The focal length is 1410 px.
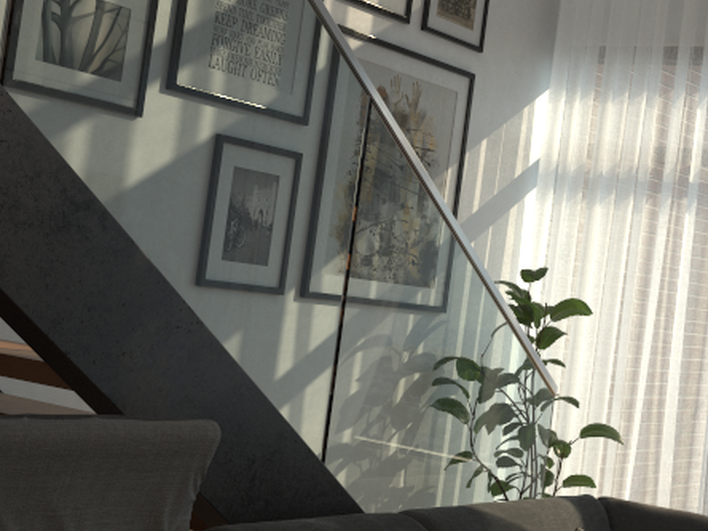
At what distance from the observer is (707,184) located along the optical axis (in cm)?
559

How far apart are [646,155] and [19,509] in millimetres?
3704

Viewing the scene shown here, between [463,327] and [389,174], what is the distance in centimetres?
55

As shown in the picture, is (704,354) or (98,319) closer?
(98,319)

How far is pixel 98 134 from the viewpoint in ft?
9.45

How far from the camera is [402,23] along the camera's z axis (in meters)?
5.41

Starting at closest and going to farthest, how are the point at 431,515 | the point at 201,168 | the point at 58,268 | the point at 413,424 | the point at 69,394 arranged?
the point at 58,268 → the point at 201,168 → the point at 431,515 → the point at 413,424 → the point at 69,394

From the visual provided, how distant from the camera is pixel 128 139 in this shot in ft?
9.65

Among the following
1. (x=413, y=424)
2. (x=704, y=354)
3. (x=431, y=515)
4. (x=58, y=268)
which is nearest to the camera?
(x=58, y=268)

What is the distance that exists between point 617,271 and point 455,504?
6.99ft

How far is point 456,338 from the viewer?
12.7 ft

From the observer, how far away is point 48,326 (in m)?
2.78

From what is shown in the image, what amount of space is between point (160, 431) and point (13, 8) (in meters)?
0.84

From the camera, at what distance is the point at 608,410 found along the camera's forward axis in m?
5.86

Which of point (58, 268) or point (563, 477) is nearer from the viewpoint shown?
point (58, 268)

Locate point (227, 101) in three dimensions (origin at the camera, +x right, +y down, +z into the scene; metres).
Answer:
(-0.27, -0.36, 3.14)

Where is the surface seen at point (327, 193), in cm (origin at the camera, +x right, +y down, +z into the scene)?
(-6, -17, 342)

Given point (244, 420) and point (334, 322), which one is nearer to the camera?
point (244, 420)

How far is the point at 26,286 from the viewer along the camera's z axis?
2.73m

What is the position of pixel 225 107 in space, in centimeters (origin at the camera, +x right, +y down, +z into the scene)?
(-28, -34, 314)

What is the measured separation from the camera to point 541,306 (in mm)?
5740

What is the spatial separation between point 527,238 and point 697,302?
3.01 feet

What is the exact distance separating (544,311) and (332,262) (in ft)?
8.43
